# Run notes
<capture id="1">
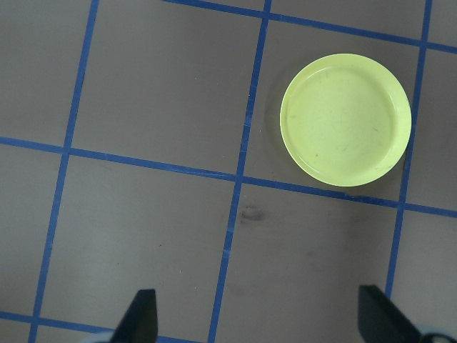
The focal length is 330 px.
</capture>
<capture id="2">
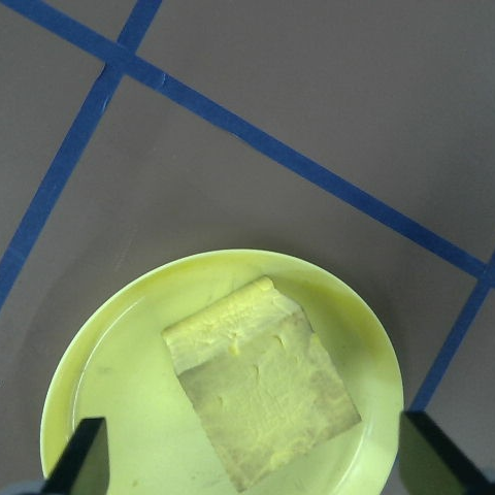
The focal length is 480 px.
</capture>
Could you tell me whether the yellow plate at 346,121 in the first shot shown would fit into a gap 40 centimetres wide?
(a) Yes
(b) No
(a)
